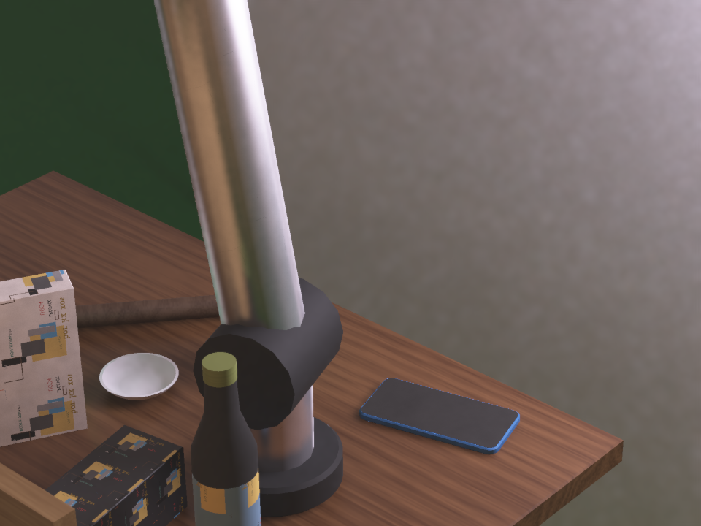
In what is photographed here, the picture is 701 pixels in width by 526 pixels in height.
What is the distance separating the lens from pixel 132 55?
4.268 meters

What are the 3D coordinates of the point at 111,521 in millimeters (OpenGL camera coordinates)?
(-219, -236, -1795)

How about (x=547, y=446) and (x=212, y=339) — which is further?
(x=547, y=446)

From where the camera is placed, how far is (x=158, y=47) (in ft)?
14.105

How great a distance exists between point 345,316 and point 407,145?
1.233 feet

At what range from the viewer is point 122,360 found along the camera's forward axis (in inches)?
82.78

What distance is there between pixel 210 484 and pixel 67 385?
0.300 metres

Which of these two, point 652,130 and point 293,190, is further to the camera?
point 293,190

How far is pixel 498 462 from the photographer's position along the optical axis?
196.4 centimetres

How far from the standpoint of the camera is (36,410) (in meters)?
1.988

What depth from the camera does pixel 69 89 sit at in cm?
412.6

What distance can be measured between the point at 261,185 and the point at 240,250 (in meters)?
0.064

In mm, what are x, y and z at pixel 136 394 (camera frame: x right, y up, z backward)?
(-226, -138, -2066)

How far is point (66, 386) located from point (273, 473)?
0.801 ft

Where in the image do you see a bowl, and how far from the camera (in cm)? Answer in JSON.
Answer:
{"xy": [139, 375], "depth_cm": 209.5}

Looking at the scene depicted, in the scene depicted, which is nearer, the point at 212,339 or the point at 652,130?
the point at 212,339

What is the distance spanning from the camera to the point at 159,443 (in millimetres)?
1876

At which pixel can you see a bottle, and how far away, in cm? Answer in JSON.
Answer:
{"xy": [224, 452], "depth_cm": 173.0}

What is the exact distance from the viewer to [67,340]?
196.0cm
